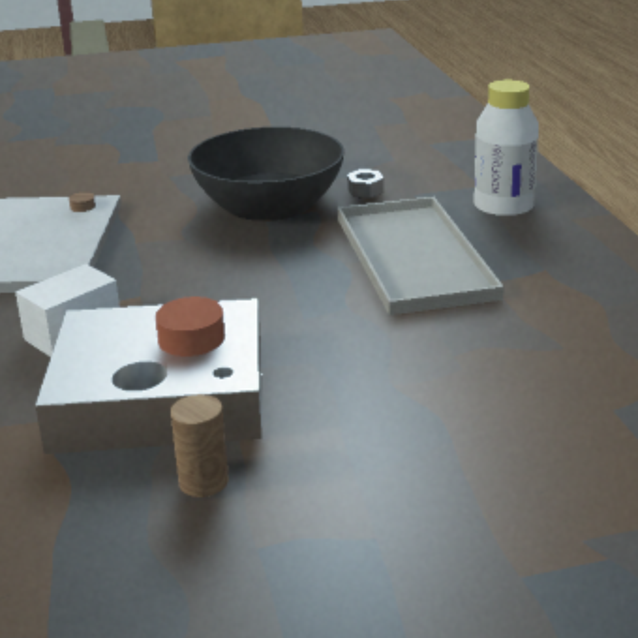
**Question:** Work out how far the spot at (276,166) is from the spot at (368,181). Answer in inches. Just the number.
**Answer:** 3

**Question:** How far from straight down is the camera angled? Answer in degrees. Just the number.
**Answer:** 60

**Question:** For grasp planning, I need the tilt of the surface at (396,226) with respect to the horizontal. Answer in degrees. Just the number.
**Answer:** 0

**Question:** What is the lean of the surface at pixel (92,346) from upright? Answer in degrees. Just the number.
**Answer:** 90

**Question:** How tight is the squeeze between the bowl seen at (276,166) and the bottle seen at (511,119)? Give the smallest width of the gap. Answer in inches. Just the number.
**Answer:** 4

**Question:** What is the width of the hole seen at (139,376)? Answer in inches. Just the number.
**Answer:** 1

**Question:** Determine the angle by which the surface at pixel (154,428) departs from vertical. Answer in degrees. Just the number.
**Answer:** 0

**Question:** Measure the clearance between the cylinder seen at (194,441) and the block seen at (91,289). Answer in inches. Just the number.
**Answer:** 6

